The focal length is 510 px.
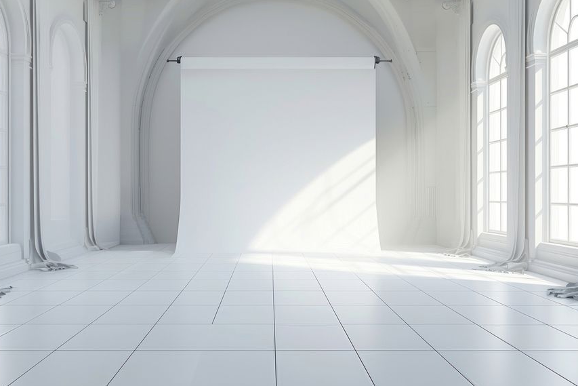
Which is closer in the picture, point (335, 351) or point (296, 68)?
point (335, 351)

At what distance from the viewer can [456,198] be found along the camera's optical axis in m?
7.53

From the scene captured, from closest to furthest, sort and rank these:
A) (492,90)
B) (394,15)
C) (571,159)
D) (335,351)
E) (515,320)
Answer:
(335,351) < (515,320) < (571,159) < (492,90) < (394,15)

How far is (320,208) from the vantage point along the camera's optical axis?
7.19 meters

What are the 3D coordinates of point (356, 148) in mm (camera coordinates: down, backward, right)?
(-632, -7243, 958)

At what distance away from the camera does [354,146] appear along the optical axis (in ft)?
23.8

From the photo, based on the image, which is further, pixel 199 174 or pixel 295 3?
pixel 295 3

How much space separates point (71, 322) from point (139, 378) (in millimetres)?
1189

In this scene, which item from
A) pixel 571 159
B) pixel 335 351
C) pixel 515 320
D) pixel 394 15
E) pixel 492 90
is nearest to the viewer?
pixel 335 351

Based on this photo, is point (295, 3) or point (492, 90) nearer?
point (492, 90)

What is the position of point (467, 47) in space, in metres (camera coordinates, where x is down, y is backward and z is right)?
(-2.02, -7.06, 2.49)

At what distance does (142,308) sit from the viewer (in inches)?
142

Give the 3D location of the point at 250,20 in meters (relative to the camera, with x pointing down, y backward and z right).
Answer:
(-2.91, -8.46, -0.65)

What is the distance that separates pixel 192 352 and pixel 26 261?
11.8 ft

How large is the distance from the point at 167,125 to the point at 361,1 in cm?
382

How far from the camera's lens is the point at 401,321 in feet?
10.8

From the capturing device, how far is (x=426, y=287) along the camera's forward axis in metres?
4.50

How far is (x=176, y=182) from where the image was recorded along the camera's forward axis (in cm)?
840

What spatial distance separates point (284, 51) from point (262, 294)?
5.38 m

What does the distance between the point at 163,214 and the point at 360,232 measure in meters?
3.34

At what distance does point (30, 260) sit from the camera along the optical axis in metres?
5.47

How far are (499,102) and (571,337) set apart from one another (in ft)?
14.3

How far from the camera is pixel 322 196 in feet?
23.6
